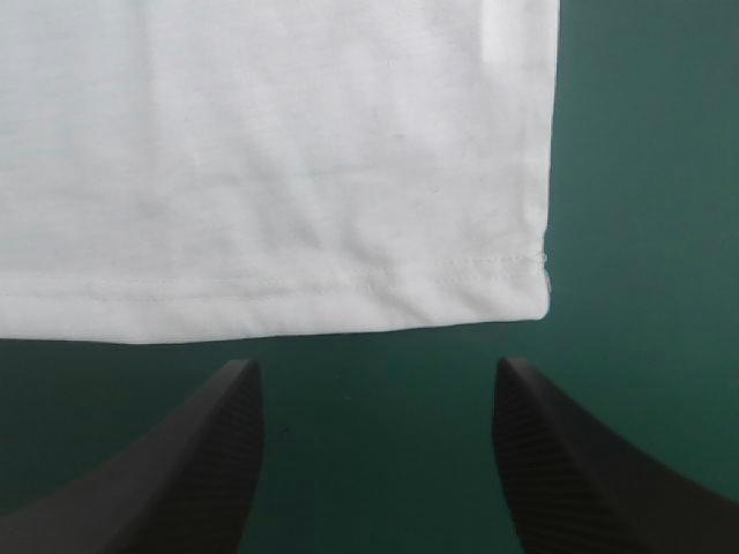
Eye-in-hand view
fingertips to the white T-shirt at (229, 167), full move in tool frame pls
4.7 centimetres to the left, 3.2 centimetres up and 8.3 centimetres forward
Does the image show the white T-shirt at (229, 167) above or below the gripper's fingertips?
above
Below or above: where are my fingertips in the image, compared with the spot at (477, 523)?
above
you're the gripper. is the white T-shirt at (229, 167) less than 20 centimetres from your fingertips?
yes
